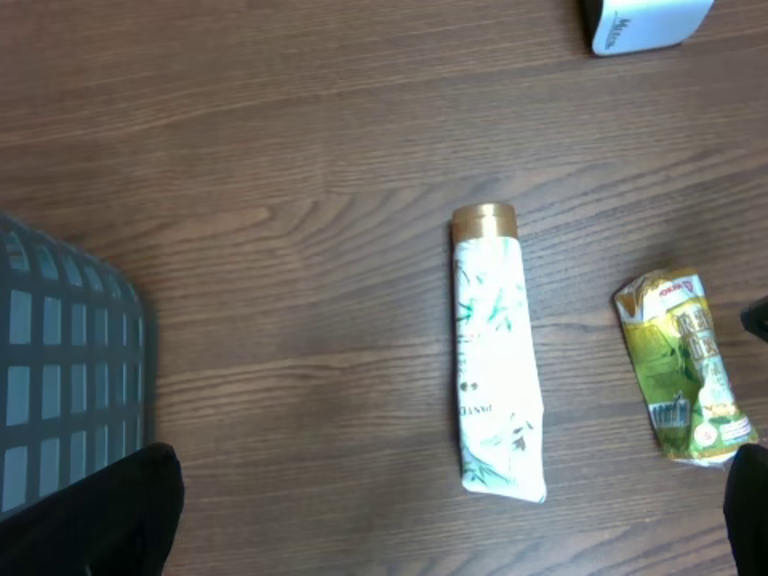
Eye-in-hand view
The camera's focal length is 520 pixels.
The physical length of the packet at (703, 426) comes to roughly 5in.
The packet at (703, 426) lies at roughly 14in from the camera.
